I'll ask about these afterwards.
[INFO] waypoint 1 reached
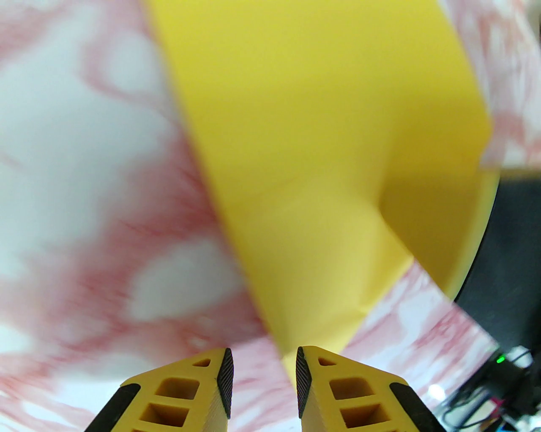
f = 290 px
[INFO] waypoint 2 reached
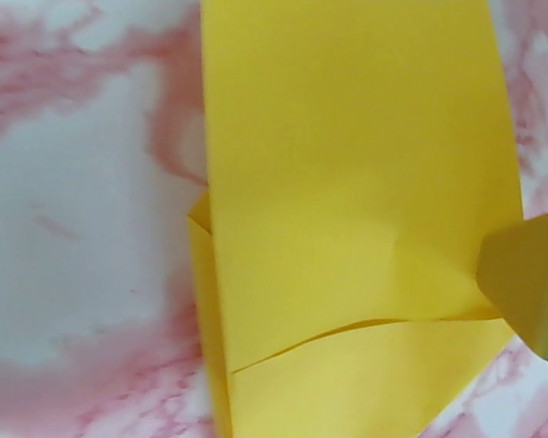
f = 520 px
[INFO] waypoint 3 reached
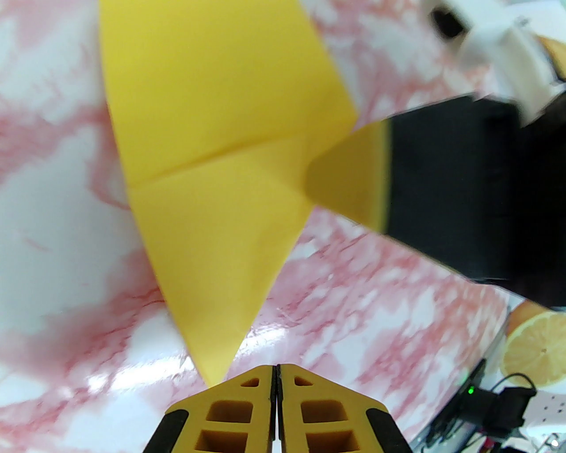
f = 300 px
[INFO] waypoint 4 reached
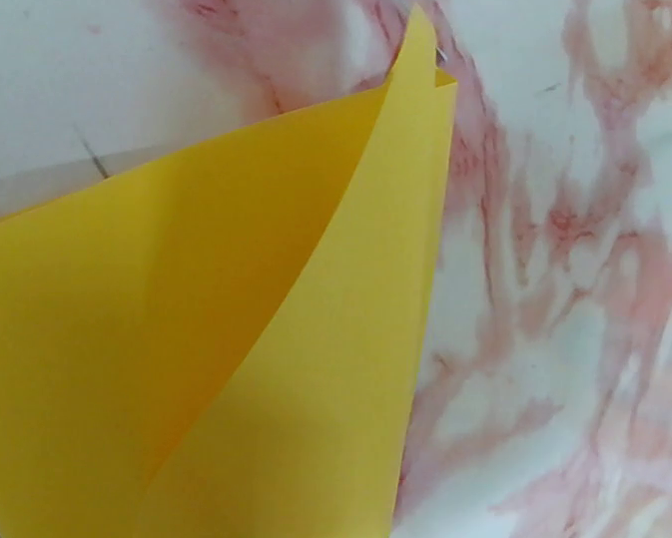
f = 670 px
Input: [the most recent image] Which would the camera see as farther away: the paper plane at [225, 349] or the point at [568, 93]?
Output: the point at [568, 93]
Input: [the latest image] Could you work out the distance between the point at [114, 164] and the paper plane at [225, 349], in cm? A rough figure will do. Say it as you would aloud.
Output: three centimetres
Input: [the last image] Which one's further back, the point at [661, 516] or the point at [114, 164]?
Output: the point at [661, 516]
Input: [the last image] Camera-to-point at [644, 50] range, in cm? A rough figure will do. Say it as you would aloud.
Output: eighteen centimetres
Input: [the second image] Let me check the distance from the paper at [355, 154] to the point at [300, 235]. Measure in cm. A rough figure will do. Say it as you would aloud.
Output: three centimetres
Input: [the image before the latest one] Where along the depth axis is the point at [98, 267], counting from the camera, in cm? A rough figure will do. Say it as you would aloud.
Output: ten centimetres
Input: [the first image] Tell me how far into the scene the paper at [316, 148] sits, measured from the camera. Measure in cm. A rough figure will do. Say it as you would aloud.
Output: eight centimetres
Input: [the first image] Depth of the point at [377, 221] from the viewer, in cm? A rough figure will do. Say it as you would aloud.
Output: nine centimetres
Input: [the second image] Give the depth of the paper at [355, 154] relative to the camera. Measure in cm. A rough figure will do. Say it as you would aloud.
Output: sixteen centimetres
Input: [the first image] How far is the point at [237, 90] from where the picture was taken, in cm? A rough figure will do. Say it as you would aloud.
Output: seven centimetres
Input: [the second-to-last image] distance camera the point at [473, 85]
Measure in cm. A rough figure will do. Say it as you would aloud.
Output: thirty-one centimetres
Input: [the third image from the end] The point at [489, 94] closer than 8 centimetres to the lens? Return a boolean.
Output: false
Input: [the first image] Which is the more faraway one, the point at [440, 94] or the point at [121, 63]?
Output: the point at [440, 94]
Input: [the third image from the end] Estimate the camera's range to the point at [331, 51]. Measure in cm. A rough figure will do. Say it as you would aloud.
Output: sixteen centimetres
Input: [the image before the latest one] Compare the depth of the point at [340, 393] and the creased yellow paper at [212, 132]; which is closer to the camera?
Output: the point at [340, 393]
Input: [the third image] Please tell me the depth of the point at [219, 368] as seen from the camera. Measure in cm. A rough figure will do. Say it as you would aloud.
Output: thirteen centimetres
